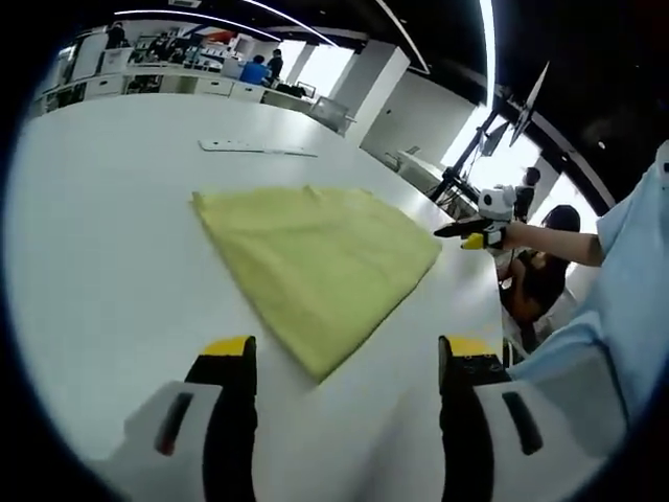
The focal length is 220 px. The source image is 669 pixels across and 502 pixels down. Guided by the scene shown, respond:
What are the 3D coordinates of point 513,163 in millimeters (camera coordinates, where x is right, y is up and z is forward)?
(3422, 1660, 3270)

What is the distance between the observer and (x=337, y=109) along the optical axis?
2.517 metres

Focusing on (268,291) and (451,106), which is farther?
(451,106)

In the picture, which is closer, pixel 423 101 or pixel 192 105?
pixel 192 105

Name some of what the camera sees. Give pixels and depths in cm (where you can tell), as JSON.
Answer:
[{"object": "folded yellow garment", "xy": [314, 261], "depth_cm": 22.1}, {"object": "white worktop", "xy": [94, 261]}]

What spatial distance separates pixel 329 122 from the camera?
255.9cm

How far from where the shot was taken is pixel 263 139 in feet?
1.433

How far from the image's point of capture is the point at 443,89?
3702 millimetres

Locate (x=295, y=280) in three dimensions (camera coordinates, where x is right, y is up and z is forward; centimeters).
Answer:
(-4.4, -3.1, 19.1)

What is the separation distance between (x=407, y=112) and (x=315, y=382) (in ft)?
17.762

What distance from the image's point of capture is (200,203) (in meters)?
0.193

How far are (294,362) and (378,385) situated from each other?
70 millimetres

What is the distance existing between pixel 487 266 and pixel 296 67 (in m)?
6.419

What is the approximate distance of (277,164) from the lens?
1.203 feet

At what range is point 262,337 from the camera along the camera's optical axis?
137 mm

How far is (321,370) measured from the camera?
137 mm

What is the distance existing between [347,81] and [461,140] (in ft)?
8.992

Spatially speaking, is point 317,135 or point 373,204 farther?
point 317,135
